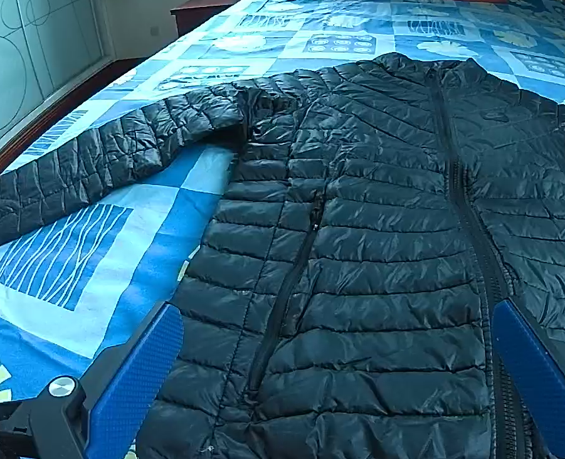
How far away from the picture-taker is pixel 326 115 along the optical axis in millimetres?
500

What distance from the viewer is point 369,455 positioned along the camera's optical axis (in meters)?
0.191

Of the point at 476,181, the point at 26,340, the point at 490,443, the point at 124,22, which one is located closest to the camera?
the point at 490,443

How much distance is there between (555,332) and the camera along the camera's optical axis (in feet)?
0.761

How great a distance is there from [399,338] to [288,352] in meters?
0.078

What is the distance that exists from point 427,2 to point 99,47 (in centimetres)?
218.8

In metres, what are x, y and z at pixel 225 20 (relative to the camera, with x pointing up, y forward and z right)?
(0.624, 1.040, -0.192)

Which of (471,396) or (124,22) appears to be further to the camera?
(124,22)

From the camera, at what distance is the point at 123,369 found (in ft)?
0.271

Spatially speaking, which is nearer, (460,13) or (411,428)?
(411,428)

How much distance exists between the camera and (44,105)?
1942 millimetres

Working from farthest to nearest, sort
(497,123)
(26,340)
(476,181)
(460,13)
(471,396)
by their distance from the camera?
(460,13) > (497,123) > (476,181) > (26,340) > (471,396)

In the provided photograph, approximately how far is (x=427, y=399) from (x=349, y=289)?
10.7cm

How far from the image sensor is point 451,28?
2.812 feet

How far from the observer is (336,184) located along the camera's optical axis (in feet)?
1.282

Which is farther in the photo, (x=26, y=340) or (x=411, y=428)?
(x=26, y=340)

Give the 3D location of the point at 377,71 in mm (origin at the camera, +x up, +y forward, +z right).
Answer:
(265, 594, 156)

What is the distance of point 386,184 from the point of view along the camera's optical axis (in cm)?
38.7

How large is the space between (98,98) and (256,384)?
659mm

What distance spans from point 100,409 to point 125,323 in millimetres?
269

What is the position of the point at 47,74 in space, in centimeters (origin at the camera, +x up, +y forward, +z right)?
(88.5, 189.7, -147.5)

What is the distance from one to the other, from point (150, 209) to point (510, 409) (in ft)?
1.294

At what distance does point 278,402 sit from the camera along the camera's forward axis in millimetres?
229
